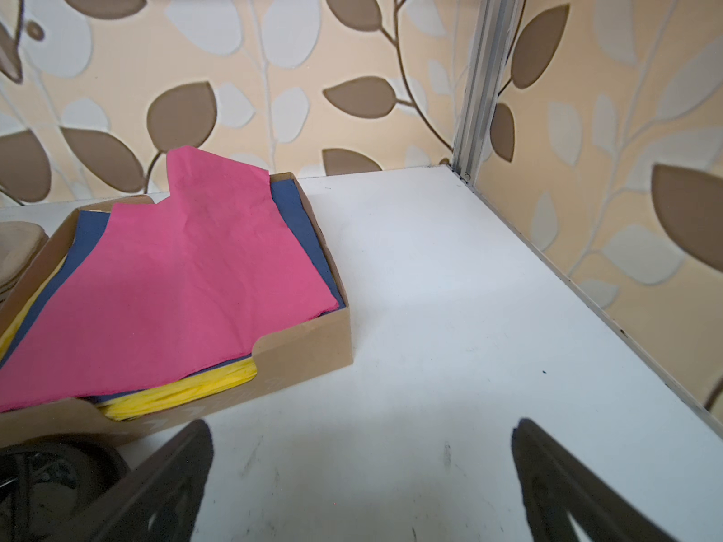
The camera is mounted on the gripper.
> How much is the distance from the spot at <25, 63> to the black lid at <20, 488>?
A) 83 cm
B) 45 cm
B) 45 cm
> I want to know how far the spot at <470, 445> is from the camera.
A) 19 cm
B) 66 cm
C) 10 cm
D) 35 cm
A) 19 cm
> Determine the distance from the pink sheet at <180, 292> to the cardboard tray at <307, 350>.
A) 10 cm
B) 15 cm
A) 10 cm
